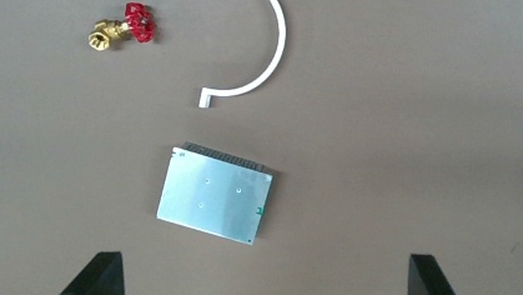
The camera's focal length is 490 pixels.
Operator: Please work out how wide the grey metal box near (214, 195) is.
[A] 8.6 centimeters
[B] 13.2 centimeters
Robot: [B] 13.2 centimeters
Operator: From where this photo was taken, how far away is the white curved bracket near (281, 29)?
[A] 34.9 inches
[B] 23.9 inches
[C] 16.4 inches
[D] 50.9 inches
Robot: [B] 23.9 inches
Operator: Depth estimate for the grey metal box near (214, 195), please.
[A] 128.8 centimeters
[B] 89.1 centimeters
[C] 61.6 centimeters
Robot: [C] 61.6 centimeters
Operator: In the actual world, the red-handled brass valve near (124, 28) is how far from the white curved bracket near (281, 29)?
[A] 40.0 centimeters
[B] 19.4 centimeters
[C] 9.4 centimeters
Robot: [B] 19.4 centimeters
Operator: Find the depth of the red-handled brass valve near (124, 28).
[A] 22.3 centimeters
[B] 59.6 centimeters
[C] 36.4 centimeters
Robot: [B] 59.6 centimeters
